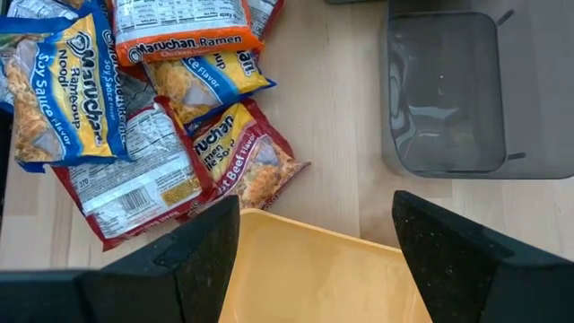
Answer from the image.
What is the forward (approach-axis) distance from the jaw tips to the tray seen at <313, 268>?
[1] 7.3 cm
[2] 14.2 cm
2
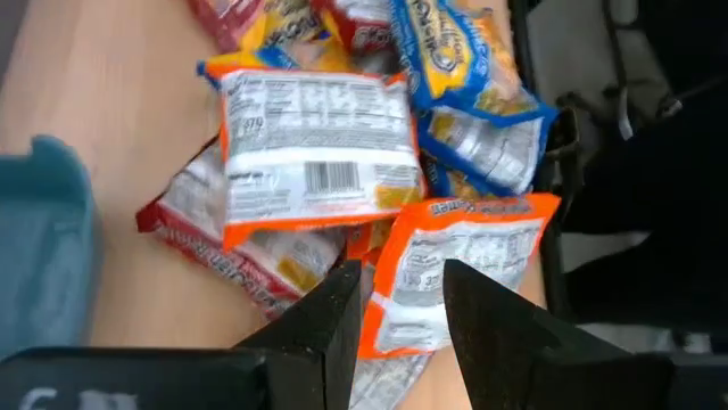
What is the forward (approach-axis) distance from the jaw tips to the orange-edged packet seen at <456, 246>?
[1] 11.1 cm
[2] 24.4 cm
1
